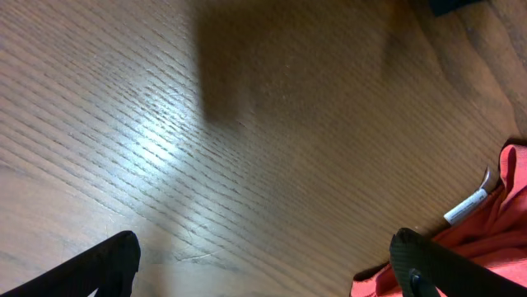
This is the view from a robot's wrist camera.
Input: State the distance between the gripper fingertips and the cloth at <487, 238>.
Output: around 18.4 cm
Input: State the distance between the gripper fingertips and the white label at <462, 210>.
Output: around 17.2 cm
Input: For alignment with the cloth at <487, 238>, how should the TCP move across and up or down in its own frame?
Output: 15.7 cm right, 6.6 cm down
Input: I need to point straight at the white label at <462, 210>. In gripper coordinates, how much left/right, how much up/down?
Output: 14.3 cm right, 5.2 cm down
